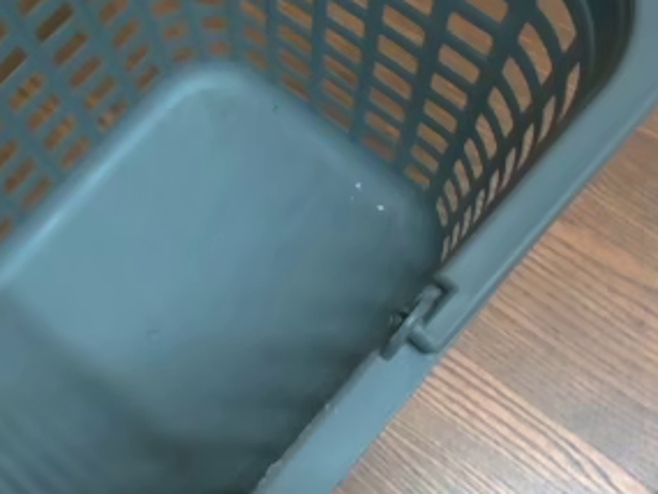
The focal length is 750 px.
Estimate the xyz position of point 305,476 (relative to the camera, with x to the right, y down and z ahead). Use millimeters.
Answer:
(-6, 58, 186)

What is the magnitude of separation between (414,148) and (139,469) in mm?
257

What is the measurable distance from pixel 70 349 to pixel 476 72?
0.974 ft

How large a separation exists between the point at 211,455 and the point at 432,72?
0.838 feet

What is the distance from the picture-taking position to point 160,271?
0.489m

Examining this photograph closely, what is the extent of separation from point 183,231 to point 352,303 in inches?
4.80

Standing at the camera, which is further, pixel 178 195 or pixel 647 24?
pixel 178 195

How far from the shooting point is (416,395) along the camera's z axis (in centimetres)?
48.2

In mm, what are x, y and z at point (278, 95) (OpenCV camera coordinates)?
(-36, -103, 523)

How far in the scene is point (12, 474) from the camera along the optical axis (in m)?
0.445

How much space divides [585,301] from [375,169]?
16.3 centimetres

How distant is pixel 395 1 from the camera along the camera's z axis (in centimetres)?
35.0

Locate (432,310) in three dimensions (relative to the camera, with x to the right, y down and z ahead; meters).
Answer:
(0.027, 0.017, 0.198)

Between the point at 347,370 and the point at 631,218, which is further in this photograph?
the point at 631,218

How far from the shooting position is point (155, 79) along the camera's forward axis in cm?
51.6

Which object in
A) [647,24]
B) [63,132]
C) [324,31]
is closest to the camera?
[647,24]

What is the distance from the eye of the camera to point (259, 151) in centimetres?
51.7

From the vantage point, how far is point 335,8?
40.2 cm

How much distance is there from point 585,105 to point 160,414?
0.328 meters

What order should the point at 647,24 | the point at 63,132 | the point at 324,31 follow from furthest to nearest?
the point at 63,132
the point at 324,31
the point at 647,24

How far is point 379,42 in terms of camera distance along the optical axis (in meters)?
0.394

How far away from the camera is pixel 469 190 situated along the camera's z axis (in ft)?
1.399

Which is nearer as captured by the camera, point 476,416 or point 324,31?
point 324,31
